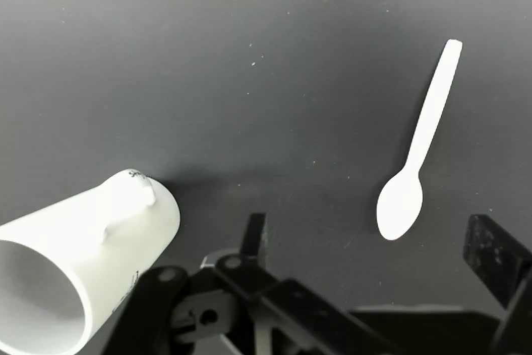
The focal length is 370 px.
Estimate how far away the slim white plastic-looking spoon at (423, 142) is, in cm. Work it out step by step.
Actual span: about 14.3 cm
Edge pixels: (385, 238), (461, 47)
Span in pixels = sqrt((461 - 385)^2 + (238 - 47)^2) = 206 px
Distance = focal length * actual span / span in pixels = 370 * 14.3 / 206 = 25.7 cm
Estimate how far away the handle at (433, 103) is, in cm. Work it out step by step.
Actual span: about 9.2 cm
Edge pixels: (411, 170), (455, 40)
Span in pixels = sqrt((455 - 411)^2 + (170 - 40)^2) = 137 px
Distance = focal length * actual span / span in pixels = 370 * 9.2 / 137 = 24.8 cm
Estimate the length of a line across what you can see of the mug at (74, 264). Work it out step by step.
Actual span: about 8.1 cm
Edge pixels: (49, 206), (101, 325)
Span in pixels = sqrt((101 - 49)^2 + (325 - 206)^2) = 130 px
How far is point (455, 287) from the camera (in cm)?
30.3
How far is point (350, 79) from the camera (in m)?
0.264
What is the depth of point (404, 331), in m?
0.089
